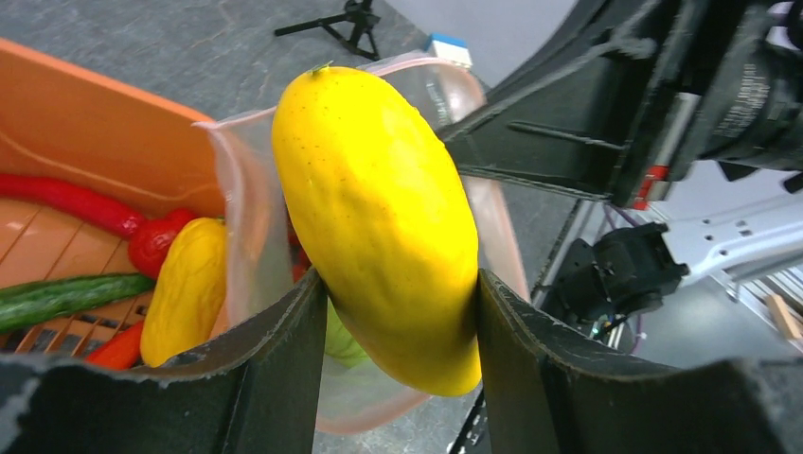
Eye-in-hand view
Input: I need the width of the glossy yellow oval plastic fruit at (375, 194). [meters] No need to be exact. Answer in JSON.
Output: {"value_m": 0.05}
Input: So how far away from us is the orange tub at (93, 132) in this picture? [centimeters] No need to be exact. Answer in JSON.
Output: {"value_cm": 28}
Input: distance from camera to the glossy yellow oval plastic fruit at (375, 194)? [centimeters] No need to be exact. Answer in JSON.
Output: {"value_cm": 10}
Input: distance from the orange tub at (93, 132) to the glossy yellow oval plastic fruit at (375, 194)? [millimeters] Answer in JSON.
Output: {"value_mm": 280}
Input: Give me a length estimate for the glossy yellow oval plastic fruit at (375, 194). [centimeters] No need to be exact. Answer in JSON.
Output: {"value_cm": 12}
